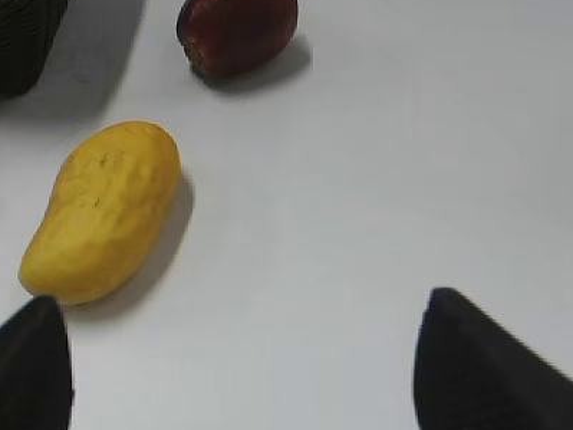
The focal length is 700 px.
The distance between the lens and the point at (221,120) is 45.8 cm.
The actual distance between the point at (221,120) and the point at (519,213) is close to 19.3 cm.
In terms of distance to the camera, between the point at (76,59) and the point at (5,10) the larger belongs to the point at (76,59).
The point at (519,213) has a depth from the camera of 42.7 cm.
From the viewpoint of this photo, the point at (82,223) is 34.6 cm away.
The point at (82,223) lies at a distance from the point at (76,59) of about 18.2 cm.
